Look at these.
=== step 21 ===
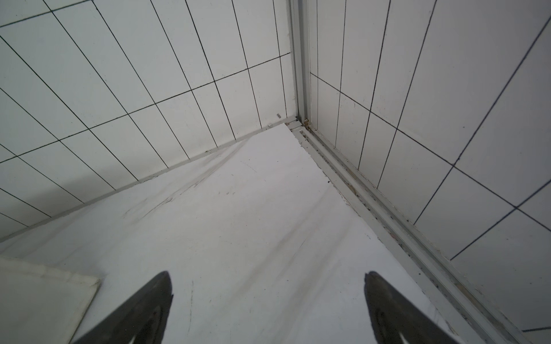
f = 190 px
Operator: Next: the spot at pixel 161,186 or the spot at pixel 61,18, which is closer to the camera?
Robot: The spot at pixel 61,18.
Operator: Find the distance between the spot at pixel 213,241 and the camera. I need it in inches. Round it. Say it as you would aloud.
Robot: Thirteen inches.
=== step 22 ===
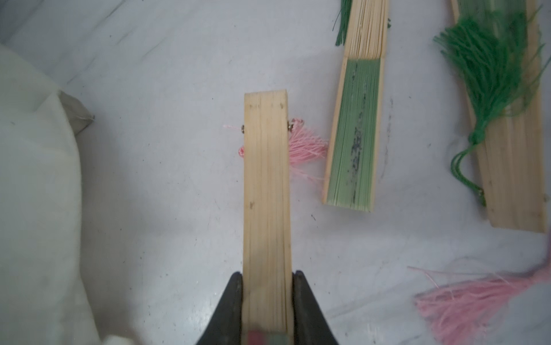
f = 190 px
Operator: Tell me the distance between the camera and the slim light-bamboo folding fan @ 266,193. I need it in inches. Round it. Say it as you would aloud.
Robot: Three inches.
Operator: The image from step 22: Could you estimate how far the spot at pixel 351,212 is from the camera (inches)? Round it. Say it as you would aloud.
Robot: Six inches.
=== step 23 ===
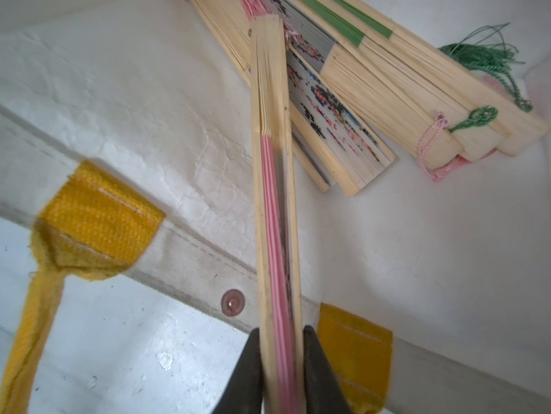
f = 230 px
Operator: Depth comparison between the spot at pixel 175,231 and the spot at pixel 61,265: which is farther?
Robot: The spot at pixel 175,231.
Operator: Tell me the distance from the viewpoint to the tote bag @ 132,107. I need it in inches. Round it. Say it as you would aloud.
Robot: Four inches.
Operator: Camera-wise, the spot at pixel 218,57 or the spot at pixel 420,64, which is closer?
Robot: The spot at pixel 420,64.
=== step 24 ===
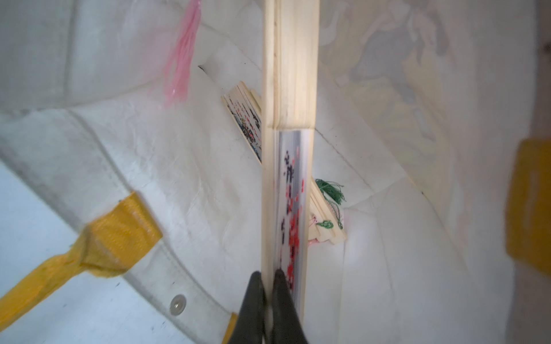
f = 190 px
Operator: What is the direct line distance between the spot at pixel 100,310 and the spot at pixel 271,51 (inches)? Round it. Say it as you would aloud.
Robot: Nine inches.
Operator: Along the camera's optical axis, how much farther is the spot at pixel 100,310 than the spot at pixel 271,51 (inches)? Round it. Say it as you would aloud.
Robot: Three inches.
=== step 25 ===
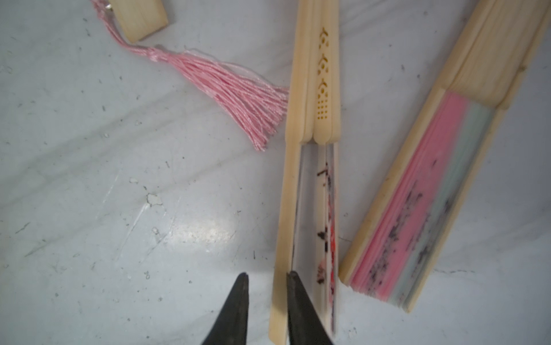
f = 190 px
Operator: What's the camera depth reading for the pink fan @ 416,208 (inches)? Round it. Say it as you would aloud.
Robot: Four inches.
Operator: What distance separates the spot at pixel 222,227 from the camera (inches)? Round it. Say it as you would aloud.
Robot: Five inches.
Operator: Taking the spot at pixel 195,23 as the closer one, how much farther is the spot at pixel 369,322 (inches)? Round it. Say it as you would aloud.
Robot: One inch.
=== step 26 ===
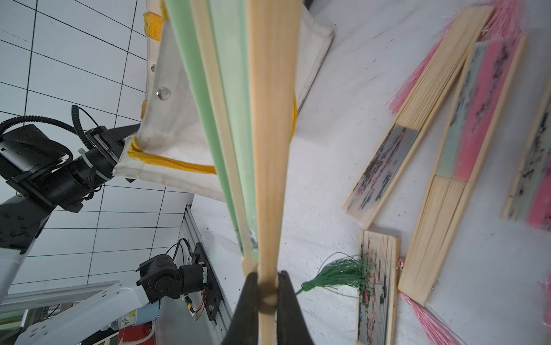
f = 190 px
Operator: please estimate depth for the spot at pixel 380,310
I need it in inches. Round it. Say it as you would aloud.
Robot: Seven inches.
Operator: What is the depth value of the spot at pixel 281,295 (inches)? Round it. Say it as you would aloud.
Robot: Three inches.
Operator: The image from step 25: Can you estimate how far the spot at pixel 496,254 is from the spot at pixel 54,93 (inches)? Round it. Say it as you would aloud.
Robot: Ten inches.
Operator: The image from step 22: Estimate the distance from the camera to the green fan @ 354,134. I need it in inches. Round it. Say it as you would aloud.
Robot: Six inches.
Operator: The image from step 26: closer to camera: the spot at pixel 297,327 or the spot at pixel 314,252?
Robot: The spot at pixel 297,327.
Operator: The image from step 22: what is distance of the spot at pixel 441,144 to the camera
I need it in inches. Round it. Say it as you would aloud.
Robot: Five inches.
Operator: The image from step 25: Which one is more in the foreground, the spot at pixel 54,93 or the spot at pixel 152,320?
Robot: The spot at pixel 54,93.
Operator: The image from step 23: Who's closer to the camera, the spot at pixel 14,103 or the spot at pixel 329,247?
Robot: The spot at pixel 14,103.
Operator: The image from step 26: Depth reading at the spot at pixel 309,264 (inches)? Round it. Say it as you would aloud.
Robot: Eleven inches.
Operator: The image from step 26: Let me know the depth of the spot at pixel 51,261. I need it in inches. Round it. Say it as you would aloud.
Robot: Twenty-three inches.
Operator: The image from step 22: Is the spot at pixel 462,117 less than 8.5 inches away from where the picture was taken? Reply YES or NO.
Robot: YES.
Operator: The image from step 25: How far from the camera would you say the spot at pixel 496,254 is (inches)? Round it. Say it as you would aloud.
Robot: Four inches.
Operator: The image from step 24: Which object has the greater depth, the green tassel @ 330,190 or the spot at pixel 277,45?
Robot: The green tassel @ 330,190.
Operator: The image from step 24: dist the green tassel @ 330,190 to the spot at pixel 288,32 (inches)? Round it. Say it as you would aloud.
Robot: Ten inches.
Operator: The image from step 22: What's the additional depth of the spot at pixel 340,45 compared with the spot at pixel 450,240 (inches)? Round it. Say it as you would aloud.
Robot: One inch.
